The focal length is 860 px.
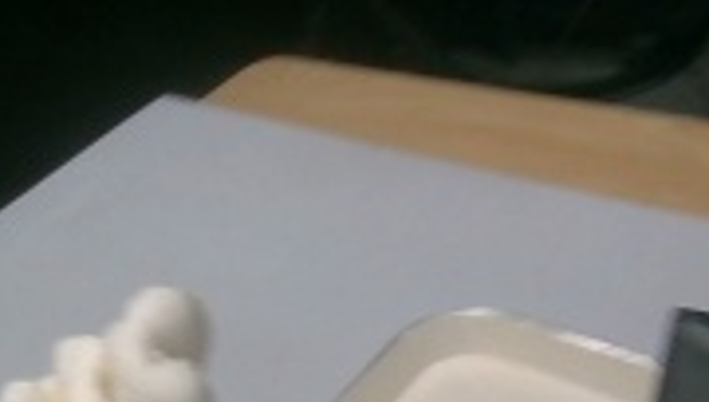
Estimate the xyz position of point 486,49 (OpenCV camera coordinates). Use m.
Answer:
(0.224, -0.264, 1.631)

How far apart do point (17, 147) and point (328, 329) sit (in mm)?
762

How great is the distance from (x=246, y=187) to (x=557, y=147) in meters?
0.17

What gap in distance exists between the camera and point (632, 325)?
0.34 meters

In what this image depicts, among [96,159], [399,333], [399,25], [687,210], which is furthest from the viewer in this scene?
[399,25]

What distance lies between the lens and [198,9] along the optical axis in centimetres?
116.4

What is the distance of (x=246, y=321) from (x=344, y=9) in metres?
1.25

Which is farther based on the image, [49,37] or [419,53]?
[419,53]

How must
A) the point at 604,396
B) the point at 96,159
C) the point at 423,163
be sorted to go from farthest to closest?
the point at 96,159
the point at 423,163
the point at 604,396

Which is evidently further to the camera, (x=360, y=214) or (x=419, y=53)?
(x=419, y=53)

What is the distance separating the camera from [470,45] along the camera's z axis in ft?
5.32

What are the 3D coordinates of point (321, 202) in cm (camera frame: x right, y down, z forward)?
(-1.9, 0.1, 45.9)

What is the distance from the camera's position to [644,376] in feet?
0.99

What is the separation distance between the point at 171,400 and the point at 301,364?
241mm

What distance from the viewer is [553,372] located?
323 millimetres

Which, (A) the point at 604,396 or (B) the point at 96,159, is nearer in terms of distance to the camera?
(A) the point at 604,396

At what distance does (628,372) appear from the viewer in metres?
0.30

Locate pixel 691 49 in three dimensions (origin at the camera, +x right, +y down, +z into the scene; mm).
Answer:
(601, -269, 1747)

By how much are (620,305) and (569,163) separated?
13.5cm

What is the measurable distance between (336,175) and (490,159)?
8.4 cm

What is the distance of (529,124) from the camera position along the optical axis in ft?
1.68

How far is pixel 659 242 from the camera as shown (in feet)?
1.24

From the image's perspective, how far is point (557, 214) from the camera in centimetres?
40.8
